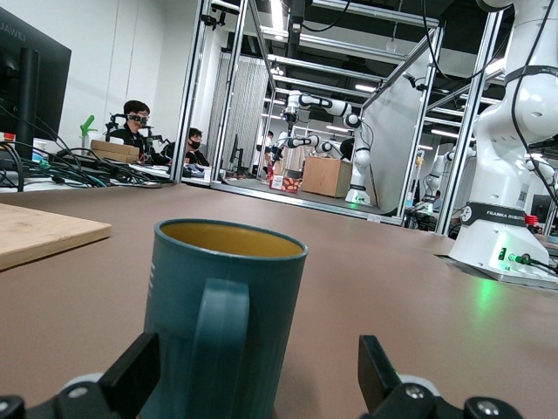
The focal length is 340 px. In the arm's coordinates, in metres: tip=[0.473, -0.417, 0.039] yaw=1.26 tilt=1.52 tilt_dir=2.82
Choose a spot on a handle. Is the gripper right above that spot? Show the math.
Handle: at (220, 340)
Going straight down, the gripper lands: below the picture
Error right in the picture ~ -0.015 m
Error up in the picture ~ -0.041 m, after correcting for the viewing angle (in raw pixels, the point is above the landing spot)
Picture right, in the arm's axes = (cos(yaw), sin(yaw)) = (cos(1.26), sin(1.26)) = (0.306, 0.952)
Picture up, in the arm's axes = (-sin(yaw), cos(yaw)) = (-0.952, 0.306)
Move = error right * picture right + error up * picture up = -0.015 * (0.306, 0.952) + (-0.041) * (-0.952, 0.306) = (0.034, -0.027) m
New position = tip + move = (0.473, -0.417) + (0.034, -0.027) = (0.507, -0.444) m
Distance to move = sqrt(0.034**2 + (-0.027)**2) = 0.043 m
Lined up (within 0.02 m)? 0.043 >= 0.02, so no
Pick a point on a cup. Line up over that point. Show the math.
Cup: at (225, 281)
Going straight down, the gripper lands: below the picture
Error right in the picture ~ -0.019 m
Error up in the picture ~ -0.023 m, after correcting for the viewing angle (in raw pixels, the point is above the landing spot)
Picture right, in the arm's axes = (cos(yaw), sin(yaw)) = (cos(1.26), sin(1.26)) = (0.306, 0.952)
Picture up, in the arm's axes = (-sin(yaw), cos(yaw)) = (-0.952, 0.306)
Move = error right * picture right + error up * picture up = -0.019 * (0.306, 0.952) + (-0.023) * (-0.952, 0.306) = (0.016, -0.025) m
New position = tip + move = (0.473, -0.417) + (0.016, -0.025) = (0.489, -0.442) m
Distance to move = sqrt(0.016**2 + (-0.025)**2) = 0.030 m
Already lined up (within 0.02 m)? 0.030 >= 0.02, so no
